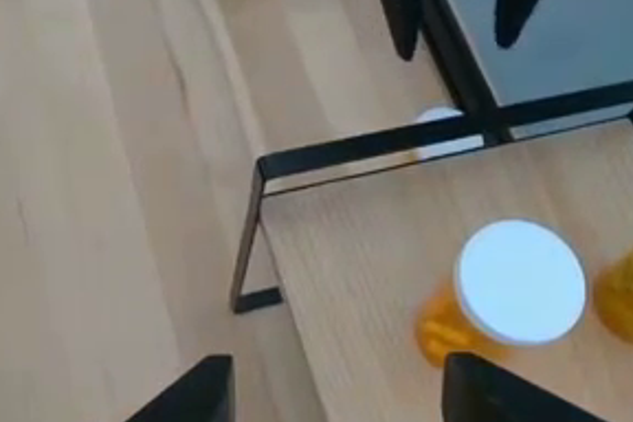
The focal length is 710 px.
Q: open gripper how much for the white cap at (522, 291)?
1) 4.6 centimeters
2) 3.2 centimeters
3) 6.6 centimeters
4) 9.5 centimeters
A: 1) 4.6 centimeters
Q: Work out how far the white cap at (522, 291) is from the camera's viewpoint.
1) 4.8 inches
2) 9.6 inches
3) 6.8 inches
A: 2) 9.6 inches
